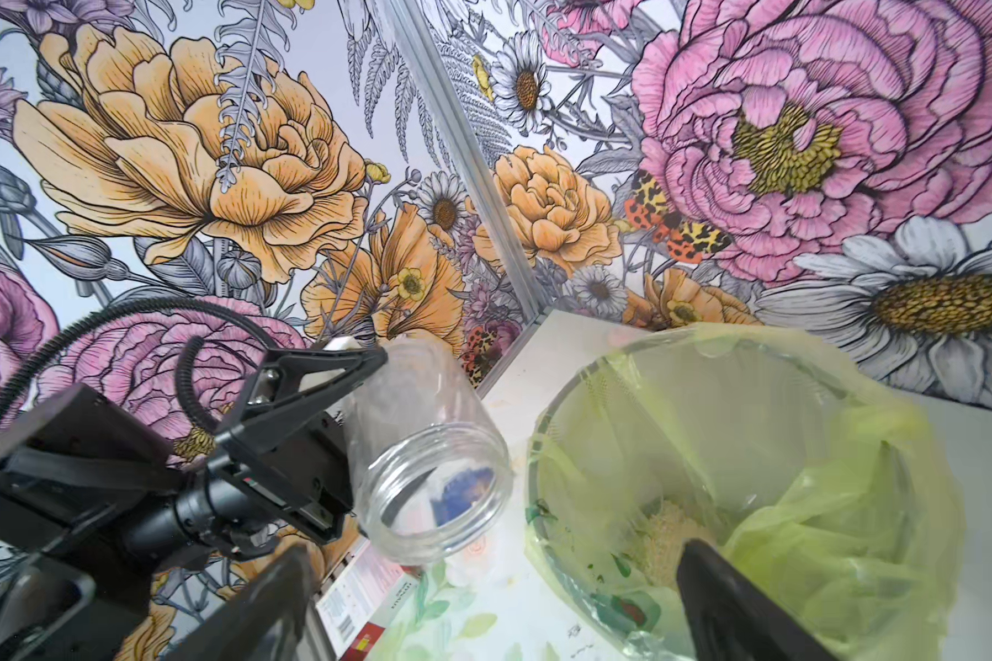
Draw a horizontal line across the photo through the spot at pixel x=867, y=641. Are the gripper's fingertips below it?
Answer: No.
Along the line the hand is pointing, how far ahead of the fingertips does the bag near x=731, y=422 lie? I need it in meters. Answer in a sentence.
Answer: Along the gripper's pointing direction, the bag near x=731, y=422 lies ahead of the fingertips by 0.193 meters.
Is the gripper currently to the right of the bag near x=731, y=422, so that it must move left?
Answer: no
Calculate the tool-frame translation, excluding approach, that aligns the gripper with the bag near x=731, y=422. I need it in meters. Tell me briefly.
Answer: Shift 0.198 meters to the right and 0.108 meters down.
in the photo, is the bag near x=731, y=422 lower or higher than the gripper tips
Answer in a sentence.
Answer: In the photo, the bag near x=731, y=422 appears higher than the gripper tips.
